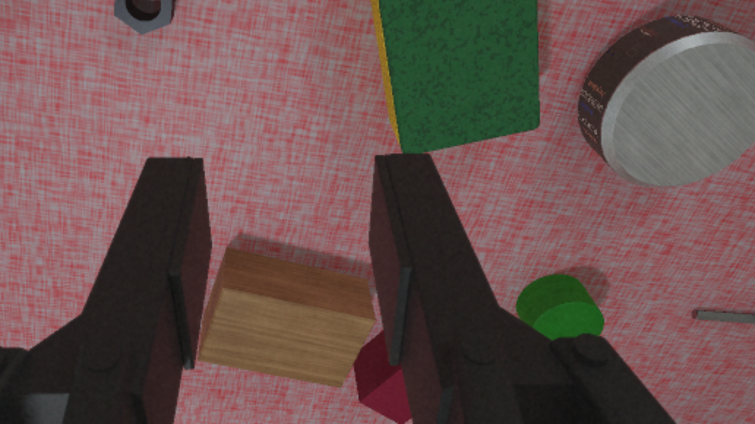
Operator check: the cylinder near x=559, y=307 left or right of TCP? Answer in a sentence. Relative to my fingers, the cylinder near x=559, y=307 is on my right.
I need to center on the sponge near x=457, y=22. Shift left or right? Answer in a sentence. To reach the sponge near x=457, y=22, the hand has to go right.
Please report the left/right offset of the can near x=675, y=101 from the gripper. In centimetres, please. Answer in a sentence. Lining my fingers up with the can near x=675, y=101 takes a sideways move of 18.6 centimetres right.
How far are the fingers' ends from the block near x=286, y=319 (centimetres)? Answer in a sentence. Right now, the block near x=286, y=319 is 23.0 centimetres from the gripper tips.
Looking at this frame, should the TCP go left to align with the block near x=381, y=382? no
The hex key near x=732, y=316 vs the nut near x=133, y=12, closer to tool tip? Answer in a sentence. In the comparison of the hex key near x=732, y=316 and the nut near x=133, y=12, the gripper's nearest is the nut.
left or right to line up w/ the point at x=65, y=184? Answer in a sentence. With respect to the fingers, the point at x=65, y=184 is located on the left.
